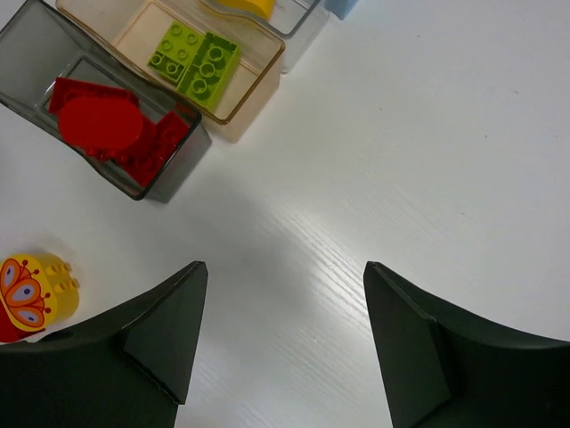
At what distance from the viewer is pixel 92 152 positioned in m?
0.26

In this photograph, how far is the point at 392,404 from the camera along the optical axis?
113 mm

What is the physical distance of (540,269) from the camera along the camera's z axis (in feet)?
1.06

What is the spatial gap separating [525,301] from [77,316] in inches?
15.75

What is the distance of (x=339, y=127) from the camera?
1.070ft

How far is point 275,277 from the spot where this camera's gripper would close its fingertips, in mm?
168

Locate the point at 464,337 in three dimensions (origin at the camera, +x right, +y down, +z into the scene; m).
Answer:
(0.034, 0.024, 0.069)

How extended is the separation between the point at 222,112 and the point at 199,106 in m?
0.07

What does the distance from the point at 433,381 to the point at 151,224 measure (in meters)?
0.28

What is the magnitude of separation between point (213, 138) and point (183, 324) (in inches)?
9.24

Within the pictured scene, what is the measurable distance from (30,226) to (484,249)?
0.41 meters

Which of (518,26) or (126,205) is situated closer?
(126,205)

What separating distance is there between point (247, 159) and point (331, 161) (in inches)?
3.06

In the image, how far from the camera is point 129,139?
26.1cm

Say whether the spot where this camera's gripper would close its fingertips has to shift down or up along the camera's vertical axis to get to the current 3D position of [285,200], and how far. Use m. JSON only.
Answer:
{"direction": "up", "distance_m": 0.038}

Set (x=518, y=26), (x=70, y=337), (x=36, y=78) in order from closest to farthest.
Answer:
(x=70, y=337) → (x=36, y=78) → (x=518, y=26)

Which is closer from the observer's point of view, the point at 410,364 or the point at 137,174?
the point at 410,364

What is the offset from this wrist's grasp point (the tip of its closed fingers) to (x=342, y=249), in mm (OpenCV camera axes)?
(49, 6, 168)

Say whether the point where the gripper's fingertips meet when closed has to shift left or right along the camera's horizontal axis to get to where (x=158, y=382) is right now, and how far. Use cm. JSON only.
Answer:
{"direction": "left", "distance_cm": 3.3}

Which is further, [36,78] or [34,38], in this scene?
[36,78]

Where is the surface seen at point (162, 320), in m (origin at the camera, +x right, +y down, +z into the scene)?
(-0.036, 0.028, 0.097)

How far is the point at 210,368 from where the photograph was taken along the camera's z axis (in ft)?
1.00

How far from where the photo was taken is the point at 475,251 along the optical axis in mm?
321

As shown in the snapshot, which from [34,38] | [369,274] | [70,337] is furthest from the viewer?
[34,38]

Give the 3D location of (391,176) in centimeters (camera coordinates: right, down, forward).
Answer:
(9.2, -3.8, 32.4)

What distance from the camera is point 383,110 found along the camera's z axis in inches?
12.95

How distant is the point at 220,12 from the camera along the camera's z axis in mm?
282
